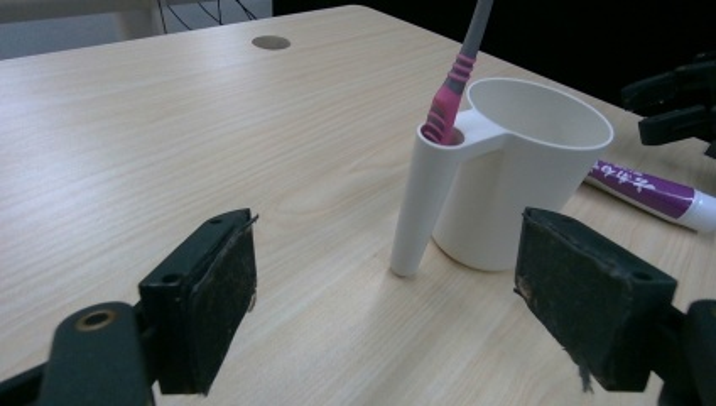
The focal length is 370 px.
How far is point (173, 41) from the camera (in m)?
0.443
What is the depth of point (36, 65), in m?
0.359
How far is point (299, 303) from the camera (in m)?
0.200
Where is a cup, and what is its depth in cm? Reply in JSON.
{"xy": [524, 170], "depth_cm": 17.6}
